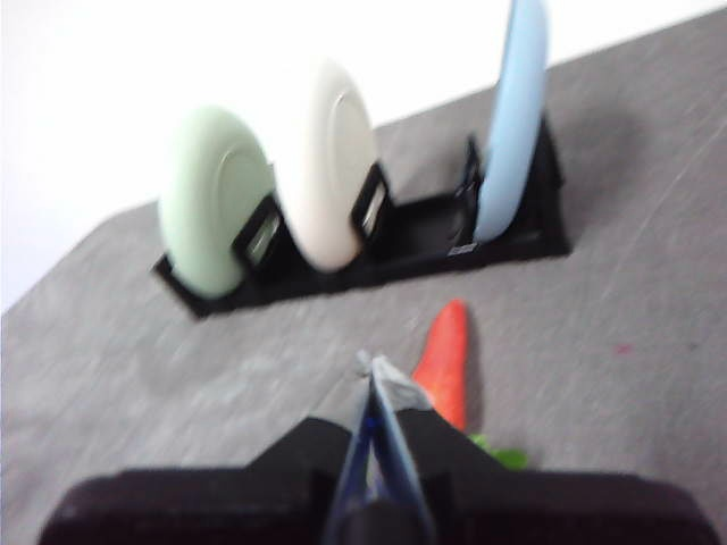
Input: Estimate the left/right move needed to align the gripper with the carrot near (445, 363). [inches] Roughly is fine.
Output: That's 2 inches right.
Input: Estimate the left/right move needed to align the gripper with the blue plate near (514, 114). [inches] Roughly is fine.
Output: That's 4 inches right.
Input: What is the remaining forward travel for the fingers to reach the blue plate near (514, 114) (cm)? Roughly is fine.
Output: Close to 22 centimeters.
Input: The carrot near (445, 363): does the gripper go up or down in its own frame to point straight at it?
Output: Move down.
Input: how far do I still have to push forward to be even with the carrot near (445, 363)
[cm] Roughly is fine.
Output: 18 centimeters in the pointing direction.
